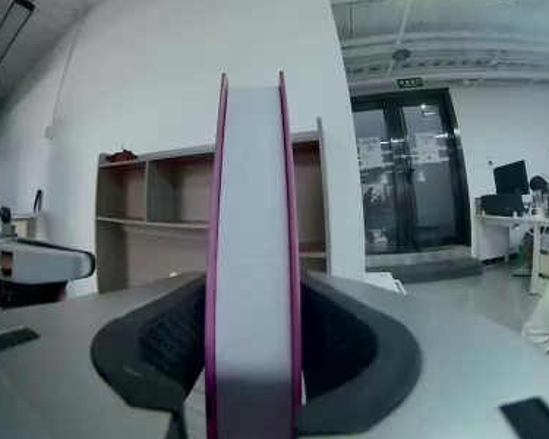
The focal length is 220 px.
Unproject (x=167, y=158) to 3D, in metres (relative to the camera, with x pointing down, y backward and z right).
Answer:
(-0.187, -0.647, -0.348)

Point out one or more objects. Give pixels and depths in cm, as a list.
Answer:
- magenta book (249, 268): 9.3 cm

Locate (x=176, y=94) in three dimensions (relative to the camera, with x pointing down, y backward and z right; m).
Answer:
(-0.504, -0.755, -0.408)

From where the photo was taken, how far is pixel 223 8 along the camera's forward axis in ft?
2.19

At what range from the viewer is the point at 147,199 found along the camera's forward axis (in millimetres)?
665

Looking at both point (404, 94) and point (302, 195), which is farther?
point (404, 94)

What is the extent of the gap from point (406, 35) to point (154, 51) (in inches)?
94.49

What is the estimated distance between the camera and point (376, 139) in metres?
3.04

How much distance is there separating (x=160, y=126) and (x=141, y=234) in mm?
466

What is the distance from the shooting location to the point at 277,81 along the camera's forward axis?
644mm

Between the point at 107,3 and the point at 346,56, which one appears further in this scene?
the point at 346,56

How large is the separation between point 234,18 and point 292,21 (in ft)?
0.86

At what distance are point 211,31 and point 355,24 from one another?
1822mm

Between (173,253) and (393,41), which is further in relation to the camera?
(393,41)

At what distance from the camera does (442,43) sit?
164.0 cm

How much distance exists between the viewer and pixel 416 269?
116.95 inches

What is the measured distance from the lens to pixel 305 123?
0.64m

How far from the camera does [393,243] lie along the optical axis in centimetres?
317.6
